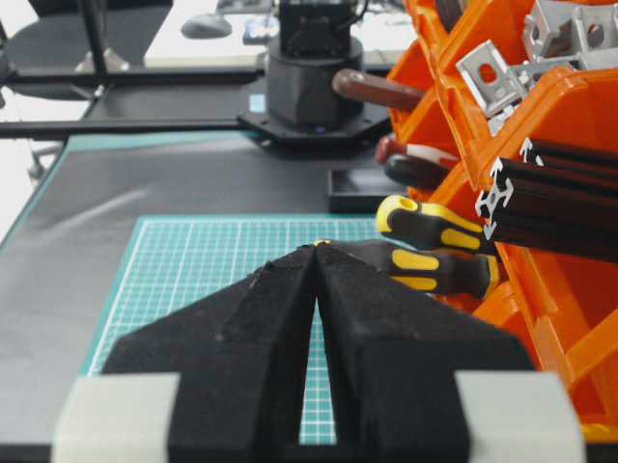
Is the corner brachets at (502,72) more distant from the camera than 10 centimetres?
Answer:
yes
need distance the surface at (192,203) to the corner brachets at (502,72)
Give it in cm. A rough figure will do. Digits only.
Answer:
39
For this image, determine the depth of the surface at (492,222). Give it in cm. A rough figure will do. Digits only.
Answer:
19
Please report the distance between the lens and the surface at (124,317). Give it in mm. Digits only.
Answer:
491
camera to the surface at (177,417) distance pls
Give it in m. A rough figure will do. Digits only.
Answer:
0.07
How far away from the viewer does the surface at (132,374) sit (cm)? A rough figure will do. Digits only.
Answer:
7
